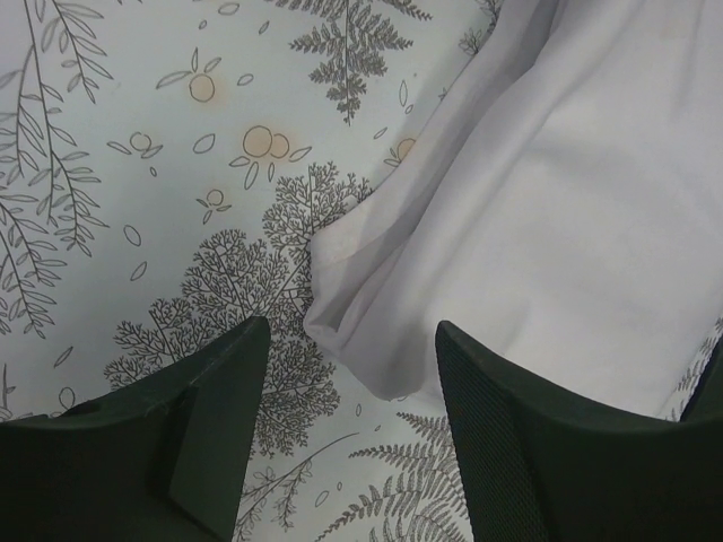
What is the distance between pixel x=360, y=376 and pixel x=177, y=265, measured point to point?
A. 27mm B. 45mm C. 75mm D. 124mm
C
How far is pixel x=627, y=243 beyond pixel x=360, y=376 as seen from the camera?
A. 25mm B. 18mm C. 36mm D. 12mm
C
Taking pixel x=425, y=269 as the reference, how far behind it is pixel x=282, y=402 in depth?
24mm.
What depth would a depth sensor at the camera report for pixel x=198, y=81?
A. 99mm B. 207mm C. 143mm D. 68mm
C
